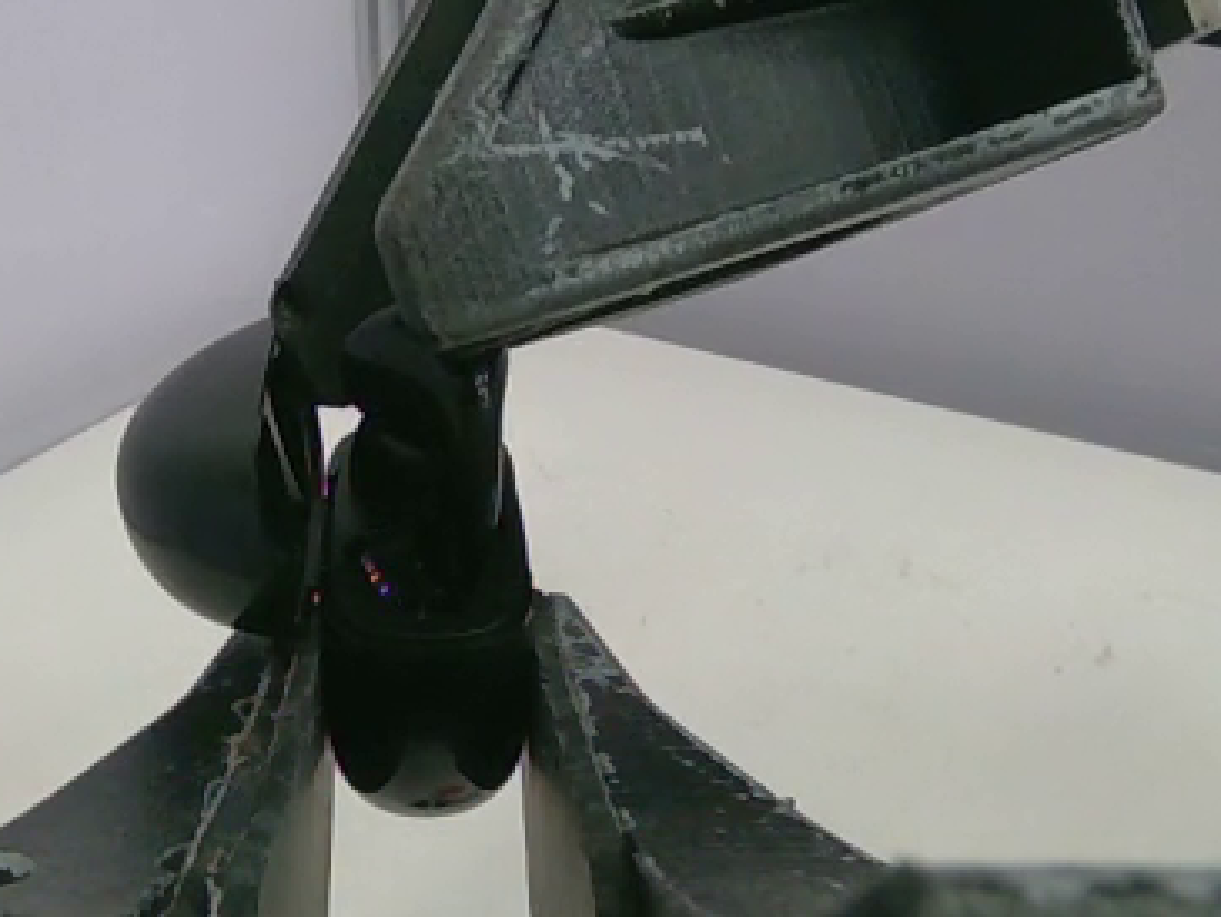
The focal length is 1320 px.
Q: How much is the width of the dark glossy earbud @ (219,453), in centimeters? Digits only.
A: 1.8
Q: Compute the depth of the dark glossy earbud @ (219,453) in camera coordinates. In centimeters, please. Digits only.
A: 11.9
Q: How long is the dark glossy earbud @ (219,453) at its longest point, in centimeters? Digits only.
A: 2.8
